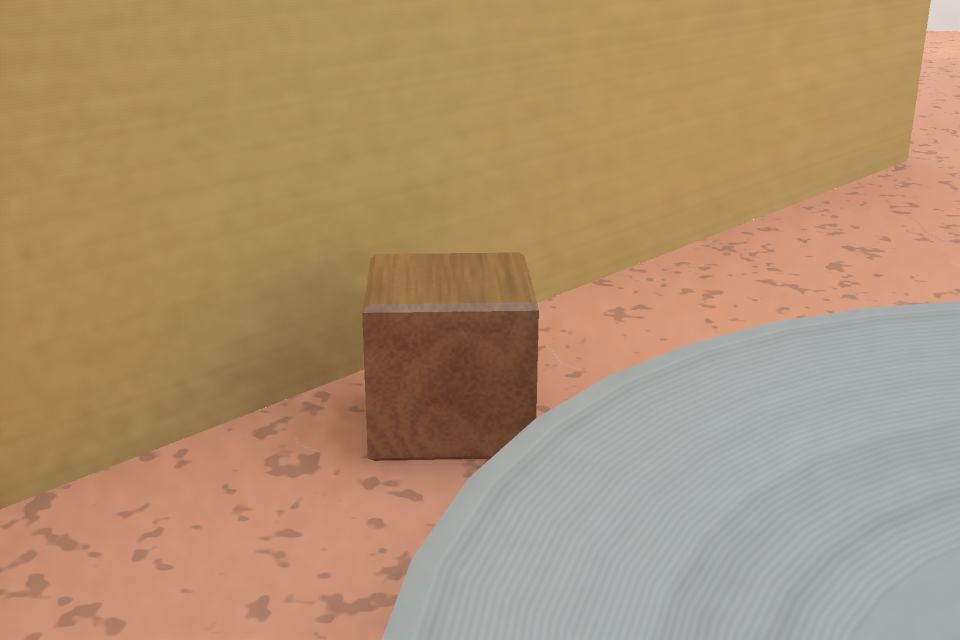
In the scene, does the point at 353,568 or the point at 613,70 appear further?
the point at 613,70

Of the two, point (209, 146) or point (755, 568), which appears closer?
point (755, 568)

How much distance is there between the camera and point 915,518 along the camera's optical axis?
167mm

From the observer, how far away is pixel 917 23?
0.392m

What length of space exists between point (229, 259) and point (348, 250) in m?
0.028

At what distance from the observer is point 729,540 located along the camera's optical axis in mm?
154

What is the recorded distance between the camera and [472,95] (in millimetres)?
237

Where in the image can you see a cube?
(448,354)

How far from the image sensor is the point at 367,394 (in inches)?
7.53

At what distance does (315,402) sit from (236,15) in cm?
7.5

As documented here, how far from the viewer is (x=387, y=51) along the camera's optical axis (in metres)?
0.217

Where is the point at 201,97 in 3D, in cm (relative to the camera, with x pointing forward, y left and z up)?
(18.9, 4.8, 3.8)

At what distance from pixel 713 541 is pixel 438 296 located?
0.064 metres

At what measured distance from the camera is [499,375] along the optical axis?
0.626ft

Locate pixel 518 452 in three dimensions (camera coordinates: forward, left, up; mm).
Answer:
(154, -5, -18)

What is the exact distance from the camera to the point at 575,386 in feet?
0.744

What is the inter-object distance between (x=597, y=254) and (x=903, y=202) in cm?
13.3

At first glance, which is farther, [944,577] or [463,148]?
[463,148]
